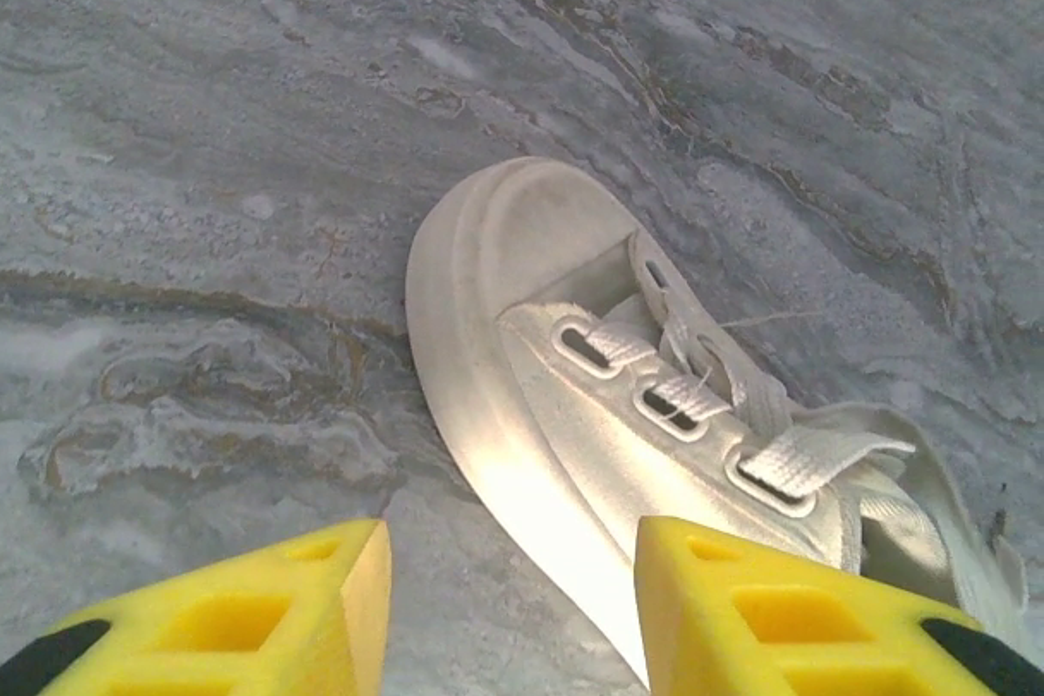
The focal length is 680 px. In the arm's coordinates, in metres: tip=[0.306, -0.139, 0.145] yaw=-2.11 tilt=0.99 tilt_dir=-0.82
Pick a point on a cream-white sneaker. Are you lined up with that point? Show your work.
Cream-white sneaker: pixel (631, 387)
Going straight down, the gripper lands at: (345, 607)
Gap right in the image ~ 0.068 m
Gap up in the image ~ 0.058 m
Image right, in the arm's axes = (cos(yaw), sin(yaw)) = (cos(-2.11), sin(-2.11)) = (-0.513, -0.858)
Image up, in the arm's axes = (-sin(yaw), cos(yaw)) = (0.858, -0.513)
Move = gap right * image right + gap up * image up = 0.068 * (-0.513, -0.858) + 0.058 * (0.858, -0.513) = (0.015, -0.088) m
New position = tip + move = (0.306, -0.139) + (0.015, -0.088) = (0.321, -0.227) m
Distance to move = sqrt(0.015**2 + (-0.088)**2) = 0.089 m
Lined up (within 0.02 m)? 0.089 >= 0.02, so no
